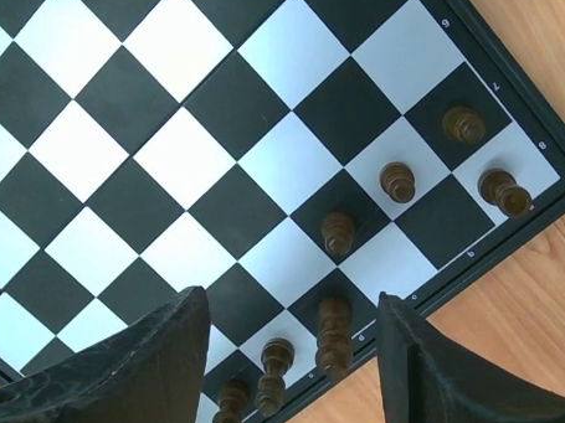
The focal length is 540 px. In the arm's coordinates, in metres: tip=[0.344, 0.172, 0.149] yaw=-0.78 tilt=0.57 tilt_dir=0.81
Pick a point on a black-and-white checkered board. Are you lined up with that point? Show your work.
Black-and-white checkered board: pixel (101, 154)
Going straight down, the gripper lands at: (305, 204)
Offset right in the picture ≈ -0.097 m
Offset up in the picture ≈ 0.025 m
Picture right, in the arm's axes = (cos(yaw), sin(yaw)) = (cos(-0.78), sin(-0.78)) = (0.711, -0.703)
Picture up, in the arm's axes = (-sin(yaw), cos(yaw)) = (0.703, 0.711)
Move = offset right × picture right + offset up × picture up = -0.097 × (0.711, -0.703) + 0.025 × (0.703, 0.711) = (-0.051, 0.086) m
Target = tip + move = (0.344, 0.172) + (-0.051, 0.086) = (0.293, 0.258) m
Length of the move = √((-0.051)² + 0.086²) = 0.100 m
Lined up (within 0.02 m)? 0.100 ≥ 0.02, so no
